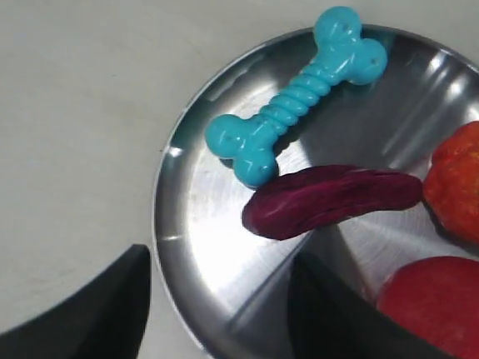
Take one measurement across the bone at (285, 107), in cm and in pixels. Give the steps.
Actual span ~ 12.2 cm
Opposite edges: (230, 161), (361, 35)
Apparent span = sqrt((361 - 230)**2 + (161 - 35)**2) = 182 px
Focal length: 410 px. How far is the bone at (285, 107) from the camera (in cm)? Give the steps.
Distance from the camera = focal length * actual span / apparent span = 410 * 12.2 / 182 = 27.5 cm
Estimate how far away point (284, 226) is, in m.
0.276
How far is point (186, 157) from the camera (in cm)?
31.9
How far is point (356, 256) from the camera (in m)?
0.284
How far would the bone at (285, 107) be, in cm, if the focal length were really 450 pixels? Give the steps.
Distance from the camera = focal length * actual span / apparent span = 450 * 12.2 / 182 = 30.2 cm
